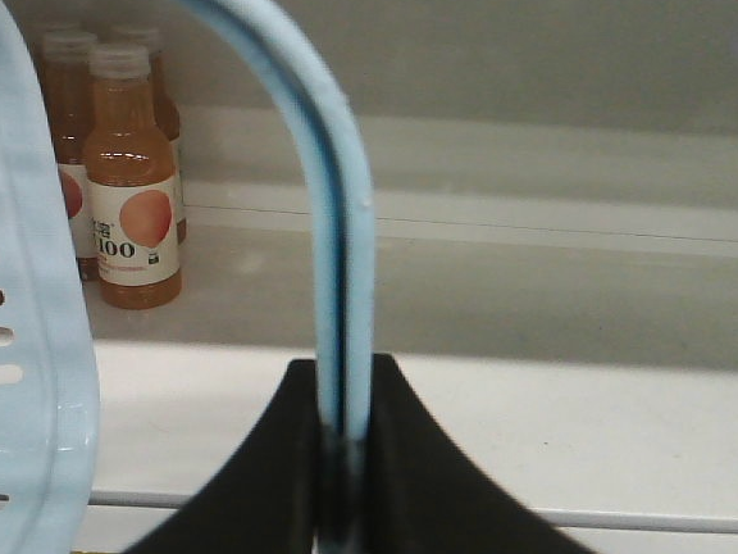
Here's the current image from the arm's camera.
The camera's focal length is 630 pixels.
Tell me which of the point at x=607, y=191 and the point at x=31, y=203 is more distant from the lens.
point at x=607, y=191

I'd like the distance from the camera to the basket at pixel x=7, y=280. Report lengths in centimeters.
22.3

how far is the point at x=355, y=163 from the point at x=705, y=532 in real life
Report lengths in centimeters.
37.7

